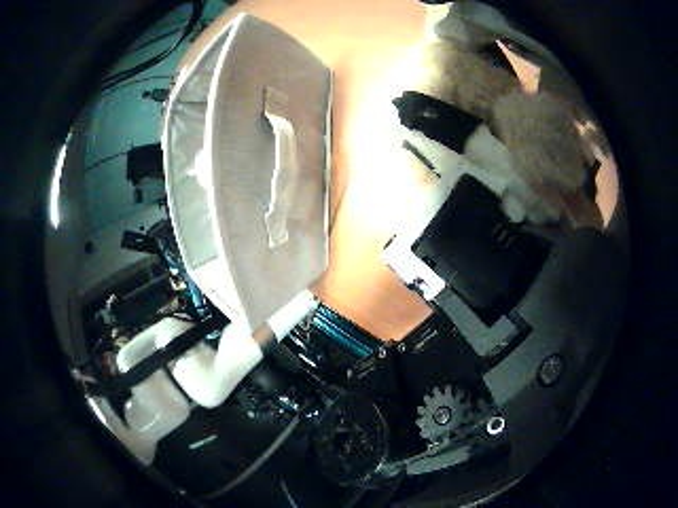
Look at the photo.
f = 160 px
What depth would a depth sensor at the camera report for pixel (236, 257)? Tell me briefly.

About 11.8 centimeters.

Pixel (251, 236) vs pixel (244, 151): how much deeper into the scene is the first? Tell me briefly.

Approximately 2.9 centimeters.

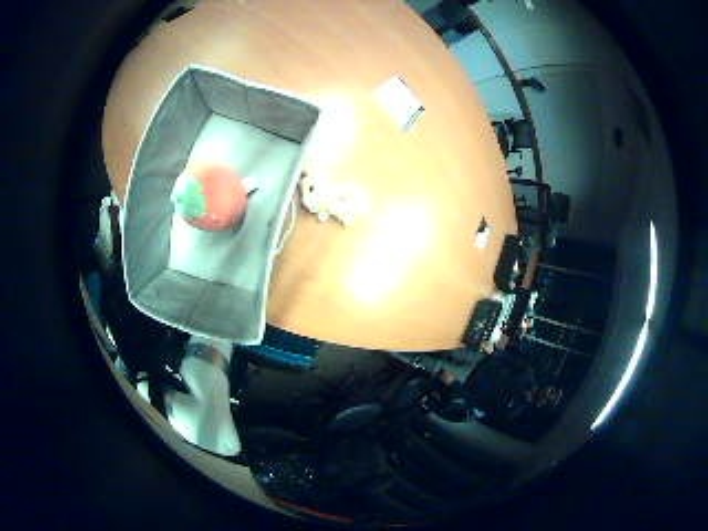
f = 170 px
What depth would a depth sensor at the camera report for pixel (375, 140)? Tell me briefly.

About 40.9 centimeters.

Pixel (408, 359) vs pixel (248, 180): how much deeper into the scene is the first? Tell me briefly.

Approximately 96.3 centimeters.

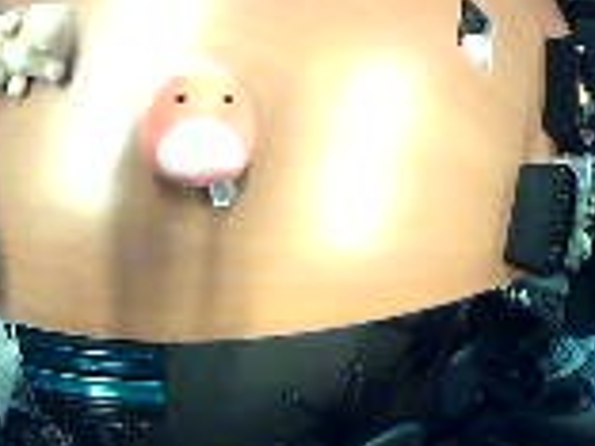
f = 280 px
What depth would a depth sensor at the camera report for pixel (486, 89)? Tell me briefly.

About 56.7 centimeters.

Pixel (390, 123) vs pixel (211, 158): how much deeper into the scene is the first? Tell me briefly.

Approximately 19.8 centimeters.

